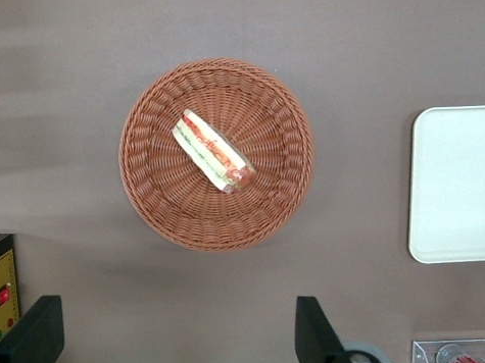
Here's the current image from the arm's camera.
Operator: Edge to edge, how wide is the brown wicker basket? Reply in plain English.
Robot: Width-wise, the brown wicker basket comes in at 28.0 centimetres.
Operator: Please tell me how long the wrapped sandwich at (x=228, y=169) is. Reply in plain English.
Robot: The longest visible dimension of the wrapped sandwich at (x=228, y=169) is 13.3 centimetres.
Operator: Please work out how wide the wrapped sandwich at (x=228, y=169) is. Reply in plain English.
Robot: In reality, the wrapped sandwich at (x=228, y=169) is 5.4 centimetres wide.
